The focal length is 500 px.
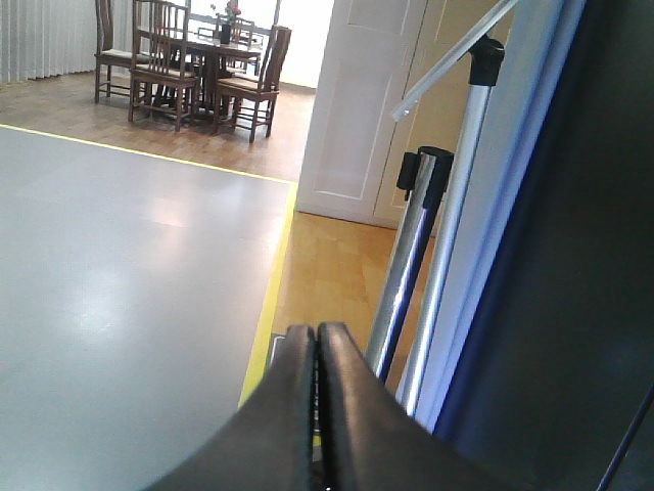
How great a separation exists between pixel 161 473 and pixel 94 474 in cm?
14.7

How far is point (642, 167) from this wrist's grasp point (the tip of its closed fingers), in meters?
0.77

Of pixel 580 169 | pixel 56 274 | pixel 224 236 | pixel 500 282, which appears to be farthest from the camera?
pixel 224 236

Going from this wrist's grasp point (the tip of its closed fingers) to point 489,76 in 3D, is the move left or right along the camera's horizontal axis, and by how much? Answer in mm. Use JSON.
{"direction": "right", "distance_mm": 199}

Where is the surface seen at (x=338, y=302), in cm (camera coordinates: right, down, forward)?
(9.8, 33.1, 210.2)

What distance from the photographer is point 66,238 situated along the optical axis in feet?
7.30

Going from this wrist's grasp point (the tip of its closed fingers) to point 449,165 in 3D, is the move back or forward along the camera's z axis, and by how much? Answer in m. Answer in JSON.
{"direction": "forward", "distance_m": 0.576}

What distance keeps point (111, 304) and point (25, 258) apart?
0.52 metres

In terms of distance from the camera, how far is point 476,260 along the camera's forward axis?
1106mm

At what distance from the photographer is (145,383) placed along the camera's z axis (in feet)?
4.75

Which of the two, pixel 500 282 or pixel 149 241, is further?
pixel 149 241

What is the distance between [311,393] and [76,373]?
5.191 feet

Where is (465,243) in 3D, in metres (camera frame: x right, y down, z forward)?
(0.325, 0.045, 1.093)

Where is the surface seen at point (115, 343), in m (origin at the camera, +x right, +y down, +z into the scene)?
(-0.626, 0.378, 1.593)

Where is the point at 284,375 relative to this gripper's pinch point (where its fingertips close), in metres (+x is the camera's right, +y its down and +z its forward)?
(-0.006, -0.003, -0.032)

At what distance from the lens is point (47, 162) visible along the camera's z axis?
123.28 inches

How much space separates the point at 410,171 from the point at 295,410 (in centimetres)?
73.1

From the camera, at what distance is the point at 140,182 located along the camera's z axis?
3.06m

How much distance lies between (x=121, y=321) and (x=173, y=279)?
1.177ft

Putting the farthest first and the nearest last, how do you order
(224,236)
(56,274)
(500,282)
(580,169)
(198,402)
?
(224,236) > (56,274) > (198,402) > (500,282) > (580,169)

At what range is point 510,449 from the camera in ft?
2.74

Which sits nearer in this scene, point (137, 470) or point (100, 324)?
point (137, 470)

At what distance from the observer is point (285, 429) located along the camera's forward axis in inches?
2.83

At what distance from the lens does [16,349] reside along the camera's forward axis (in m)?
1.53

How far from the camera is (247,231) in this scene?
2.65 metres

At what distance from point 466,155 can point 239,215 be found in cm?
231.4

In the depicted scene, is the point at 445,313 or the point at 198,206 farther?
the point at 198,206
